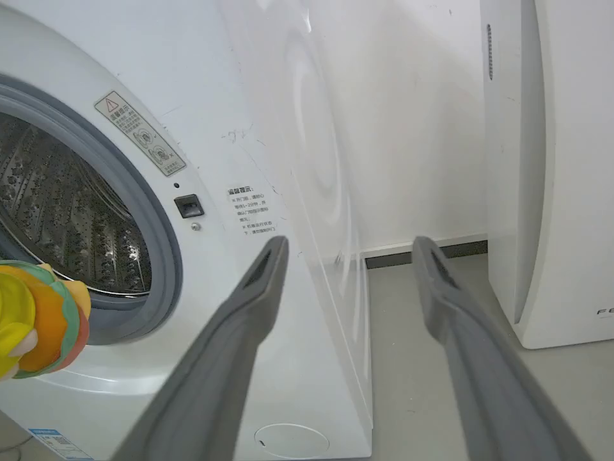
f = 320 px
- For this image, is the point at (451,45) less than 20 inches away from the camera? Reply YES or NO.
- NO
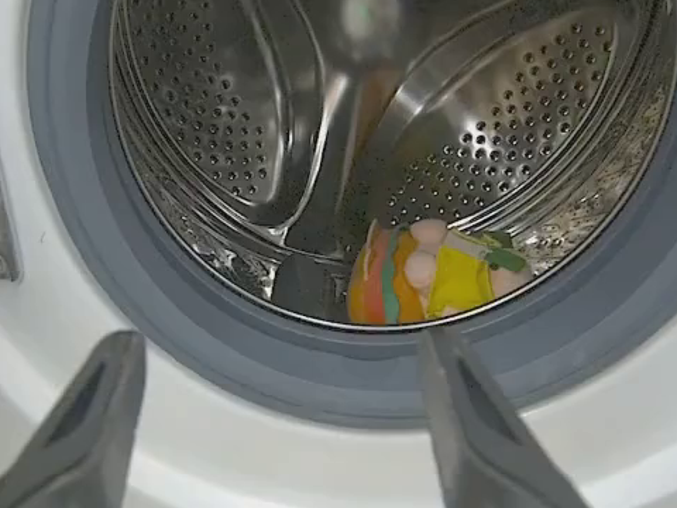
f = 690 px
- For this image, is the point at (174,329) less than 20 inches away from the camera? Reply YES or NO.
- YES
